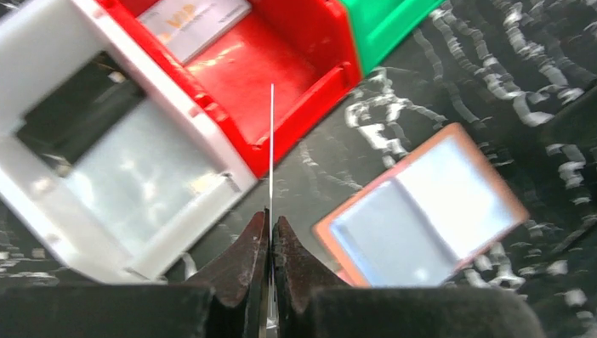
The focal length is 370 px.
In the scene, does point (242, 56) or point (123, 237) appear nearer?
point (123, 237)

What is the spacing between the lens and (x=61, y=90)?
0.28m

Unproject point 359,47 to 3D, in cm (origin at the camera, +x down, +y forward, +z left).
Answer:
(-9.1, 28.2, -4.5)

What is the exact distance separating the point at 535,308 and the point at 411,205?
151 mm

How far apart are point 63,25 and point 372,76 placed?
0.25 metres

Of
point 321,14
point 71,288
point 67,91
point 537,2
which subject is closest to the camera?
point 71,288

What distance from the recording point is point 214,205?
26.2cm

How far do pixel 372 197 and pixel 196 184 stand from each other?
5.70 inches

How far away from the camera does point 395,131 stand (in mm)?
334

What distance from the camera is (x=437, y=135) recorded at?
32.8 centimetres

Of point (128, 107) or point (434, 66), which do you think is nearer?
point (128, 107)

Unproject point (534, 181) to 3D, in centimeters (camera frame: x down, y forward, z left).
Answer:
(1.2, 35.0, -21.8)

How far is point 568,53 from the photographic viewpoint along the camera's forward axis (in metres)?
0.38

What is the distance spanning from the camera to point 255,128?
0.997ft

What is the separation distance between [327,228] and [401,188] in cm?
7.1

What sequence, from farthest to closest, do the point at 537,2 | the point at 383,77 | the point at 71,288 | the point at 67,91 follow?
1. the point at 537,2
2. the point at 383,77
3. the point at 67,91
4. the point at 71,288

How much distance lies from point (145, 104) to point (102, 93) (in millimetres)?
35

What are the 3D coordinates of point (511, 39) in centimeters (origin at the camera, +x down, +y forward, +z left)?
(-12.6, 37.0, -20.7)

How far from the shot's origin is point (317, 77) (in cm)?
31.7

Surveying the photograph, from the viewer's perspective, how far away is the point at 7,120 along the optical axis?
0.878 ft

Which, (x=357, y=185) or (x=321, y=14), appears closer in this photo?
(x=321, y=14)

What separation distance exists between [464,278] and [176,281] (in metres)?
0.24

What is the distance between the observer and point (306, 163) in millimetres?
315
